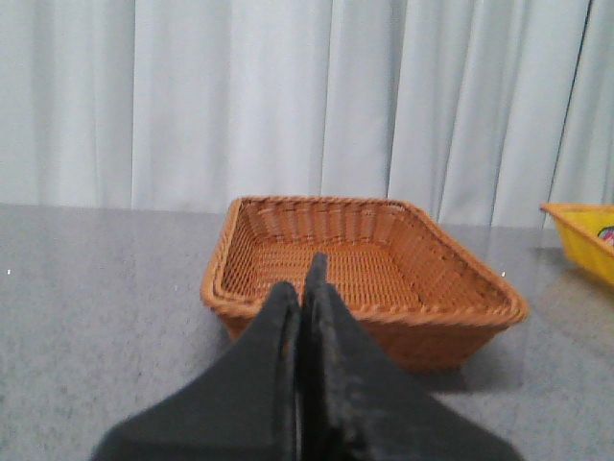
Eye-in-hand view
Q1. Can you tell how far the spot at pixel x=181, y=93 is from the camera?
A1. 0.752 m.

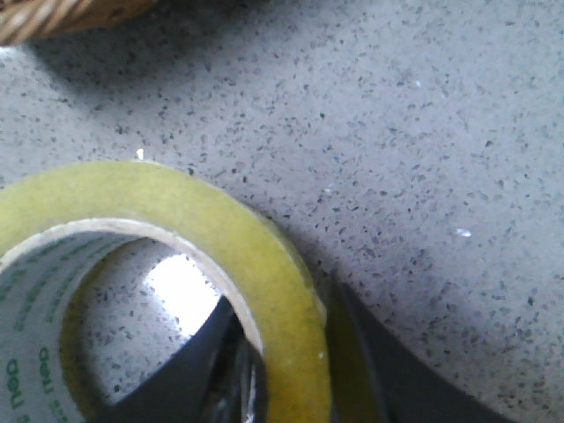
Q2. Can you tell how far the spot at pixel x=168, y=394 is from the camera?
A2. 0.069 m.

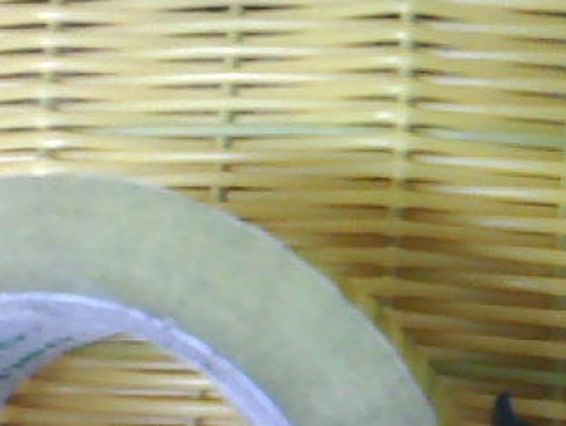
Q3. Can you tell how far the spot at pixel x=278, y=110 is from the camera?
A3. 0.178 m.

